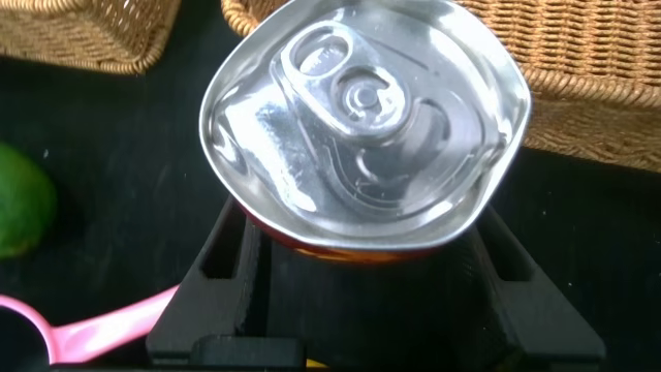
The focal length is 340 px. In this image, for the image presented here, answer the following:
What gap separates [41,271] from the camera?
0.219 m

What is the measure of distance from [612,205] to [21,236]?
337 mm

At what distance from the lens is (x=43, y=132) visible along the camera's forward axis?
0.246 metres

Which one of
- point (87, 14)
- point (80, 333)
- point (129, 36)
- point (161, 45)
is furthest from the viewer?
point (161, 45)

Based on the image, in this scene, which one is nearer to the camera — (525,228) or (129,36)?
(525,228)

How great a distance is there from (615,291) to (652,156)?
0.074 meters

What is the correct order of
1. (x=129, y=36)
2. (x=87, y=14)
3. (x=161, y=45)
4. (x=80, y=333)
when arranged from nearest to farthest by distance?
(x=80, y=333), (x=87, y=14), (x=129, y=36), (x=161, y=45)

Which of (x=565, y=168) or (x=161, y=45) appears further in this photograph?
(x=161, y=45)

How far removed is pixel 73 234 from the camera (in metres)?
0.222

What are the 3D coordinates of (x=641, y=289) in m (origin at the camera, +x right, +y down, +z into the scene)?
(0.166, 0.053, 0.175)

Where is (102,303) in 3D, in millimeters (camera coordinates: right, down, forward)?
(-141, 71, 208)

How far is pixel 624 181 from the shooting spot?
189 mm

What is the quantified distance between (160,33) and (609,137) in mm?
287

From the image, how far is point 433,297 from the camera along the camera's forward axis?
0.186 metres

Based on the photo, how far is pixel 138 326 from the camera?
17.7 cm

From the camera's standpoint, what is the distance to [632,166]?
189 mm

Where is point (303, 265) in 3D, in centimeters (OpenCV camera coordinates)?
(-1.5, 4.5, 19.8)

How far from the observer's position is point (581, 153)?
7.40 inches

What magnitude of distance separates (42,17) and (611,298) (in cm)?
35.1

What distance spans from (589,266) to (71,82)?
1.206 ft

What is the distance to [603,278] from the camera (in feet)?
0.586

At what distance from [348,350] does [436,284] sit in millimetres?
61

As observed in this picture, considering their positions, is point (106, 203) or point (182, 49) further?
point (182, 49)
